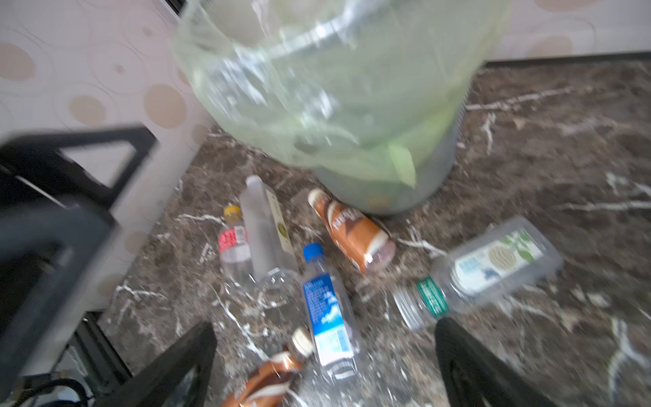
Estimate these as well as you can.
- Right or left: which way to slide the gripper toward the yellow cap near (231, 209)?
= left
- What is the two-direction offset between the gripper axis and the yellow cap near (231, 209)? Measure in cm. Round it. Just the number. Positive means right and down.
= (-18, 12)
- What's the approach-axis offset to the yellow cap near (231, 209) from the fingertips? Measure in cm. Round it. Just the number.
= 32
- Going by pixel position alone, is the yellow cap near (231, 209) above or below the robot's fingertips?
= above
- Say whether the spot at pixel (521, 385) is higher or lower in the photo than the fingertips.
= lower
